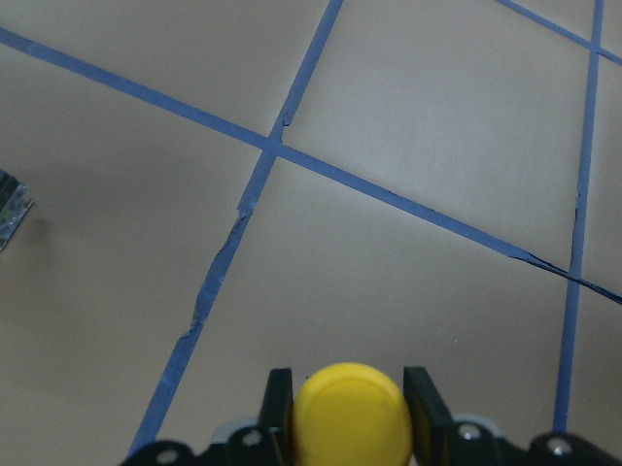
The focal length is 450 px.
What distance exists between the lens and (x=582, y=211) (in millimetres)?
357

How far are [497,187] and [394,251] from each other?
0.345 feet

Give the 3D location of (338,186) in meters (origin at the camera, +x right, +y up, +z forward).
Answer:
(0.018, 0.032, 0.308)

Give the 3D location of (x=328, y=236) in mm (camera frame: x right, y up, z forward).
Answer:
(10, -2, 295)

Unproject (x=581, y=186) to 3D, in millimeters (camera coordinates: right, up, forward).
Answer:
(218, 38, 366)

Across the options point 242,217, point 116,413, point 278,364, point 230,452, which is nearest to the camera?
point 230,452

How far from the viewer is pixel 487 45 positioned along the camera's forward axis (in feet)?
1.281

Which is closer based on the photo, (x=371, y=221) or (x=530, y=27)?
(x=371, y=221)

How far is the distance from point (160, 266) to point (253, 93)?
0.446ft

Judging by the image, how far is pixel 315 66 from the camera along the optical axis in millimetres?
336

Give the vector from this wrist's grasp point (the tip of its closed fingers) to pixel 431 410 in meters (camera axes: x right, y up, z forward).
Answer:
(0.021, 0.008, -0.034)

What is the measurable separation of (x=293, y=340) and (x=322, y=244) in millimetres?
64

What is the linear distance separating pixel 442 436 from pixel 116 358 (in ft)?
0.615

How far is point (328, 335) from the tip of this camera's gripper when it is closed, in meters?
0.114

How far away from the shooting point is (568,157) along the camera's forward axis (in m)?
0.372

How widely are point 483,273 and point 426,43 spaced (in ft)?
0.639

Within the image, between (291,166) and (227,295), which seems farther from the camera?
(291,166)

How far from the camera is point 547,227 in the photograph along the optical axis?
343 millimetres

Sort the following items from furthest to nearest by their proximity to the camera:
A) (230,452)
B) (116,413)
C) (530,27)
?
(530,27) > (116,413) > (230,452)

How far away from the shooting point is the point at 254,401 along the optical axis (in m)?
0.252

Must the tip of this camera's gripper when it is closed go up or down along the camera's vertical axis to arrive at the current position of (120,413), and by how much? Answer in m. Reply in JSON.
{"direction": "down", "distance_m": 0.036}

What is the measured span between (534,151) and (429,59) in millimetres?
113

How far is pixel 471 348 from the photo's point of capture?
296mm

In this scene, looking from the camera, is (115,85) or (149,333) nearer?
(149,333)

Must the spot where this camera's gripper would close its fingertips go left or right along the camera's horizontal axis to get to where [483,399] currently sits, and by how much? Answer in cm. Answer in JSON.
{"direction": "right", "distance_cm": 9.6}

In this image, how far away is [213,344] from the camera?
10.08 inches

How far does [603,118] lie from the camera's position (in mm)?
398
